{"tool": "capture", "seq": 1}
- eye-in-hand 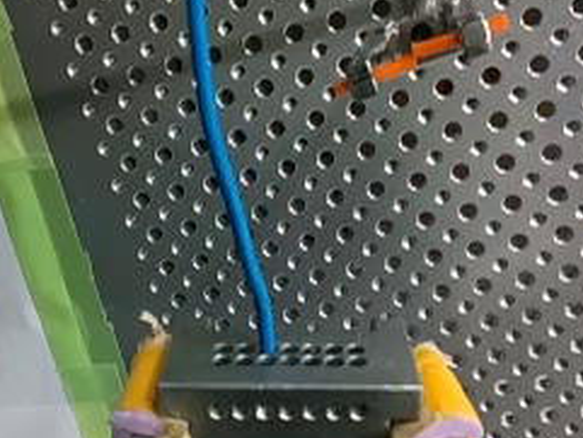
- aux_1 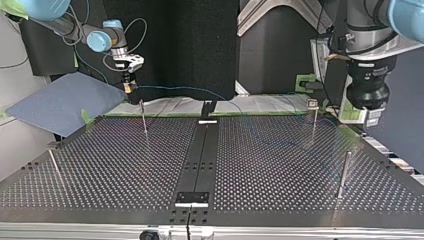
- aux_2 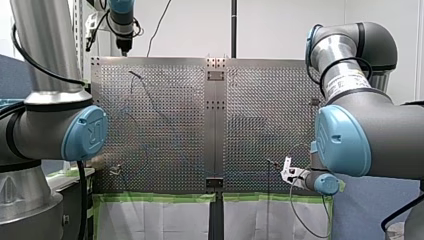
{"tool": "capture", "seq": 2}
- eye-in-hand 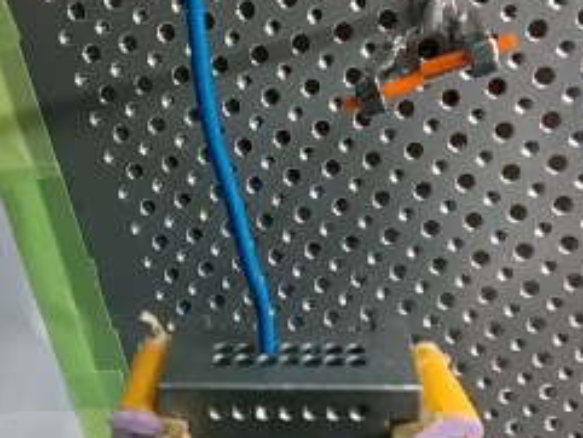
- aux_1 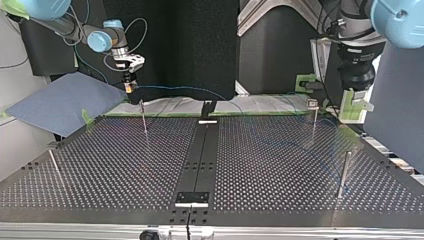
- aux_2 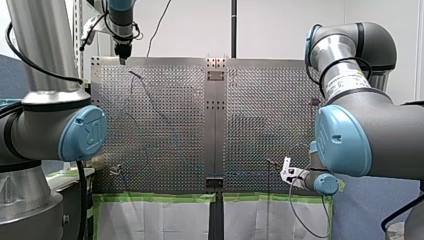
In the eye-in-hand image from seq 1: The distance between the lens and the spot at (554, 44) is 31.7 cm.
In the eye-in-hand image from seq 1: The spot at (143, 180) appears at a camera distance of 37.4 cm.
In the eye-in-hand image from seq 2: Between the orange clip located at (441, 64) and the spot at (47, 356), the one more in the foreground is the orange clip located at (441, 64).
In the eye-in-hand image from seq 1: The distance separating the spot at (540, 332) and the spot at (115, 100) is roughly 24.1 cm.
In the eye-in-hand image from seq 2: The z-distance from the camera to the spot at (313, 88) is 34.6 cm.
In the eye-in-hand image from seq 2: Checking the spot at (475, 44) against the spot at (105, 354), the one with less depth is the spot at (475, 44).
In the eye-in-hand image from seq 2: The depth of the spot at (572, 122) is 32.7 cm.
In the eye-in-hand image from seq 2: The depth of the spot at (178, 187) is 37.3 cm.
